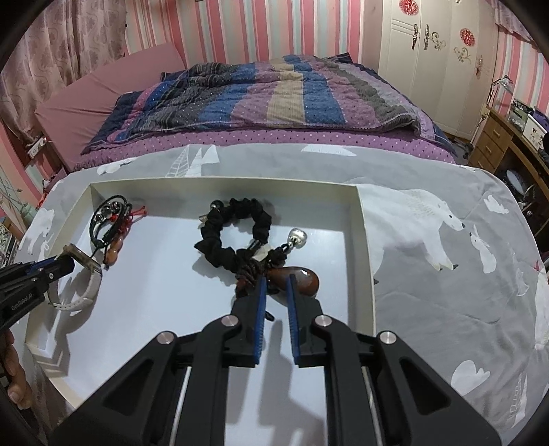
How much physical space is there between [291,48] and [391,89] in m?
1.448

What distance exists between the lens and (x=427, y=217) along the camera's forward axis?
0.187 meters

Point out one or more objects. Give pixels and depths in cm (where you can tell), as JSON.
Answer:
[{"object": "striped quilt", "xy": [267, 92], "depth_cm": 98.5}, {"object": "wooden desk", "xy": [504, 140]}, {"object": "black scrunchie bracelet", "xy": [236, 236]}, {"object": "silver bell", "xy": [297, 235], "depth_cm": 18.1}, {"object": "brown pendant", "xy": [301, 279]}]

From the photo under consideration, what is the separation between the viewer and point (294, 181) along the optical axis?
176mm

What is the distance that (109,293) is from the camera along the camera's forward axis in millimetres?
151

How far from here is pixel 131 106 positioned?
104.3 centimetres

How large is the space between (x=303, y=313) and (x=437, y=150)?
41.12 inches

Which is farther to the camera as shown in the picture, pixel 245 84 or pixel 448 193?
pixel 245 84

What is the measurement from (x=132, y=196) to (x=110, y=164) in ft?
0.543

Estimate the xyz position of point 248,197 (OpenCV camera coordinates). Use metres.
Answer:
(-0.024, -0.025, 0.190)

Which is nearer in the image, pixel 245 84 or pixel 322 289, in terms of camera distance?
pixel 322 289

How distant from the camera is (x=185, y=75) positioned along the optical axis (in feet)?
4.172

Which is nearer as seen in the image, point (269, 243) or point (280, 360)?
point (280, 360)

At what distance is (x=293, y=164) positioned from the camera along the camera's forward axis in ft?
0.792

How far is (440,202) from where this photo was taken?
0.653 ft

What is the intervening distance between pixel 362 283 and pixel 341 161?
162 millimetres

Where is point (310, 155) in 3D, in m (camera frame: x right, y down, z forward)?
(0.044, -0.086, 0.250)

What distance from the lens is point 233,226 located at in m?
0.191
